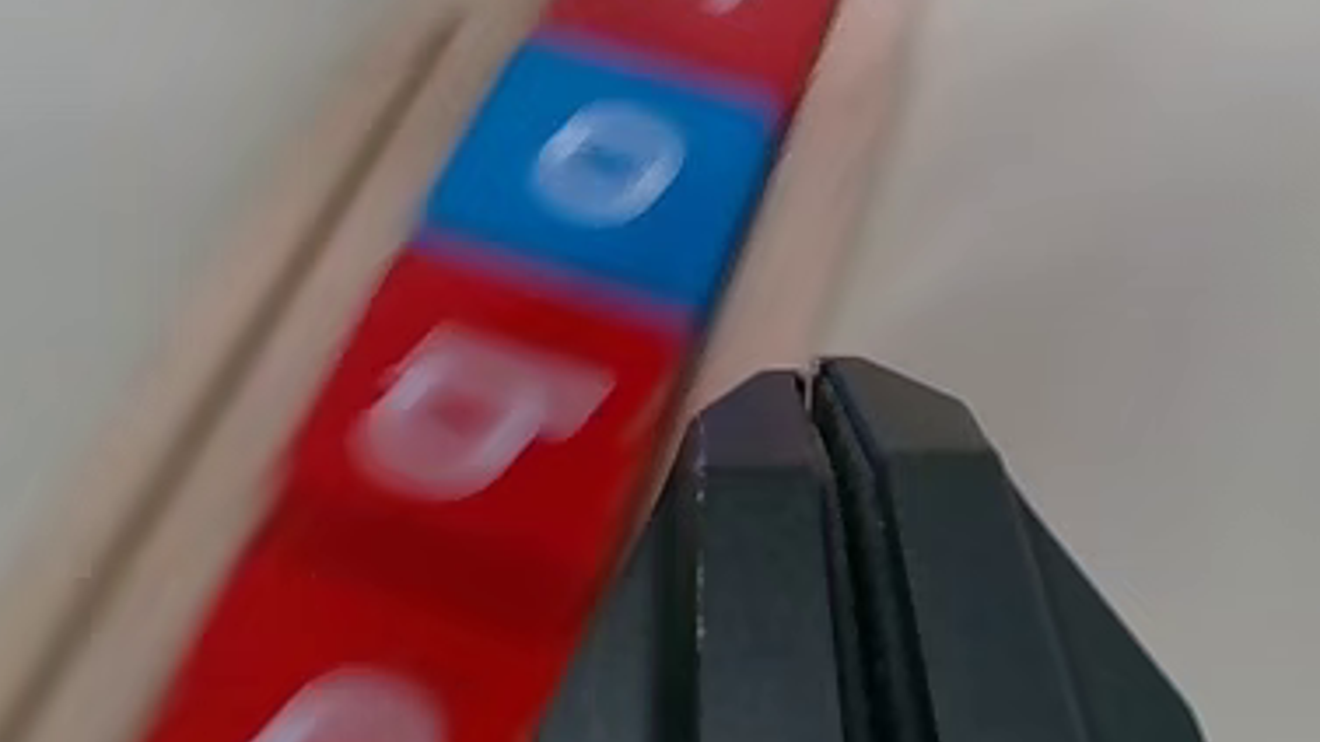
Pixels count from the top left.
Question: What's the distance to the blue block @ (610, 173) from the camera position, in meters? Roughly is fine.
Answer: 0.14 m

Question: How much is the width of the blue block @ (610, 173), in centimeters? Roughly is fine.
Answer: 3 cm

